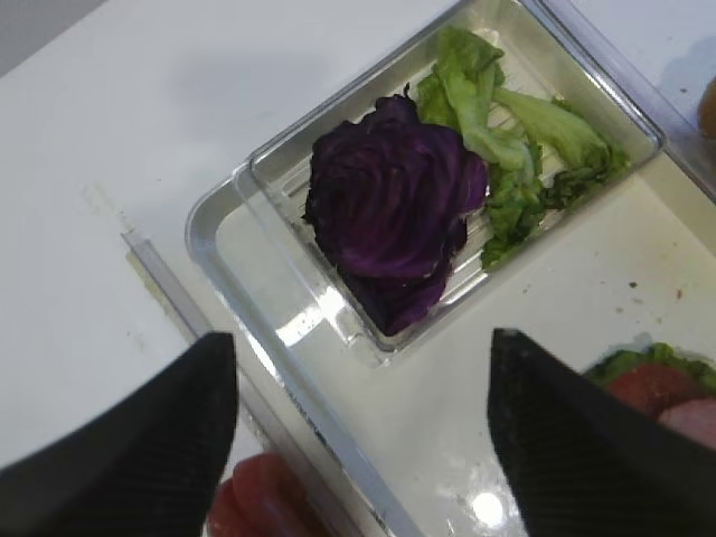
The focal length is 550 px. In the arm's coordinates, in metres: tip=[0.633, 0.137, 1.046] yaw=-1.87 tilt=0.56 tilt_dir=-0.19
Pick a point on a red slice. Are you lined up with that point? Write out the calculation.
Red slice: pixel (655, 386)
Where the gripper would land: (382, 351)
Gap right in the image ≈ 0.142 m
Gap up in the image ≈ -0.019 m
Image right, in the arm's axes = (cos(yaw), sin(yaw)) = (cos(-1.87), sin(-1.87)) = (-0.295, -0.956)
Image up, in the arm's axes = (-sin(yaw), cos(yaw)) = (0.956, -0.295)
Move = gap right * image right + gap up * image up = 0.142 * (-0.295, -0.956) + (-0.019) * (0.956, -0.295) = (-0.060, -0.130) m
Goal = tip + move = (0.633, 0.137) + (-0.060, -0.130) = (0.573, 0.007) m
Distance to move = sqrt((-0.060)^2 + (-0.130)^2) = 0.143 m
Lined up (within 0.02 m)? 0.143 >= 0.02, so no
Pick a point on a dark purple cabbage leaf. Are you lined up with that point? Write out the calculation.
Dark purple cabbage leaf: pixel (396, 181)
Where the gripper would land: (382, 351)
Gap right in the image ≈ 0.010 m
Gap up in the image ≈ 0.090 m
Image right, in the arm's axes = (cos(yaw), sin(yaw)) = (cos(-1.87), sin(-1.87)) = (-0.295, -0.956)
Image up, in the arm's axes = (-sin(yaw), cos(yaw)) = (0.956, -0.295)
Move = gap right * image right + gap up * image up = 0.010 * (-0.295, -0.956) + 0.090 * (0.956, -0.295) = (0.083, -0.036) m
Goal = tip + move = (0.633, 0.137) + (0.083, -0.036) = (0.716, 0.101) m
Distance to move = sqrt(0.083^2 + (-0.036)^2) = 0.090 m
Lined up (within 0.02 m)? 0.090 >= 0.02, so no
